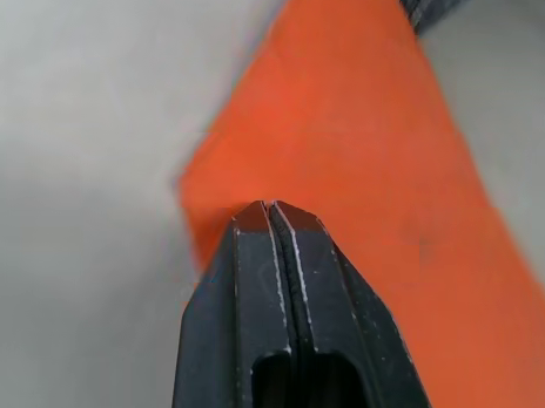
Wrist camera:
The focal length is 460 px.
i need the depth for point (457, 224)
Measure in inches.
about 4.4 in
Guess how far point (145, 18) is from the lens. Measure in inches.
about 4.7 in
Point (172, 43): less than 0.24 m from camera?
yes
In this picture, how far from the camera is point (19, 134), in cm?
about 10.3 cm
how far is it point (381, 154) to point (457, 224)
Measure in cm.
about 2.4 cm
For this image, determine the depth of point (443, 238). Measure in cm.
about 11.0 cm
